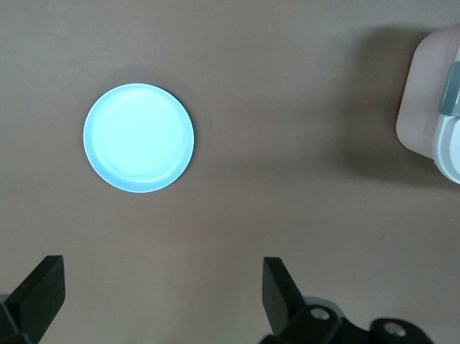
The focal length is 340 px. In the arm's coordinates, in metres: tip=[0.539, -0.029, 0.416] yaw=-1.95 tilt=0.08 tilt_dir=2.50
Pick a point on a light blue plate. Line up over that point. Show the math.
Light blue plate: pixel (138, 131)
Spot straight below the gripper: (183, 144)
Error right in the image ≈ -0.076 m
Error up in the image ≈ 0.023 m
Image right, in the arm's axes = (cos(yaw), sin(yaw)) = (cos(-1.95), sin(-1.95)) = (-0.370, -0.929)
Image up, in the arm's axes = (-sin(yaw), cos(yaw)) = (0.929, -0.370)
Move = error right · image right + error up · image up = -0.076 · (-0.370, -0.929) + 0.023 · (0.929, -0.370) = (0.049, 0.062) m
Goal = tip + move = (0.539, -0.029) + (0.049, 0.062) = (0.588, 0.033) m
Length of the move = √(0.049² + 0.062²) = 0.079 m
Lined up to begin with (within 0.02 m)? 0.079 ≥ 0.02, so no
